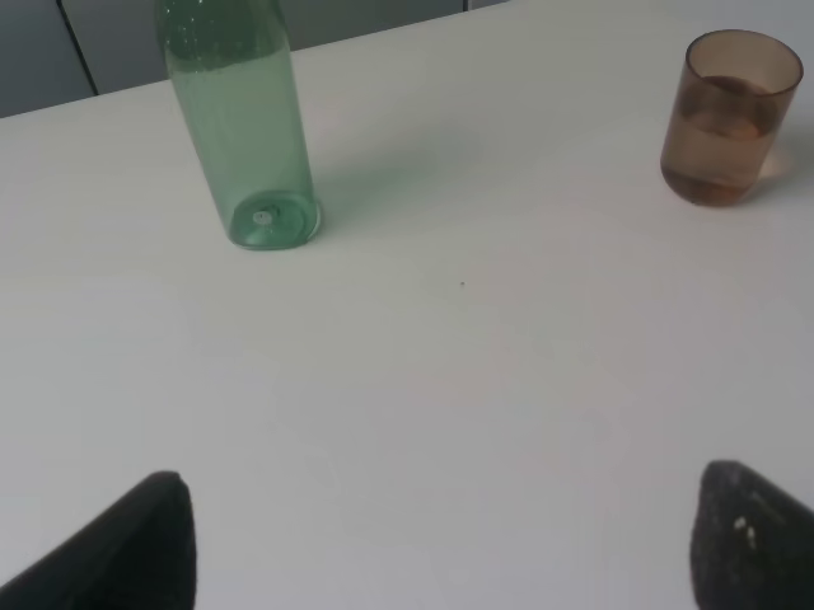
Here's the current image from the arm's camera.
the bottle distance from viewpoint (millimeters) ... 439
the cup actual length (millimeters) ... 109
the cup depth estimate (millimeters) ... 468
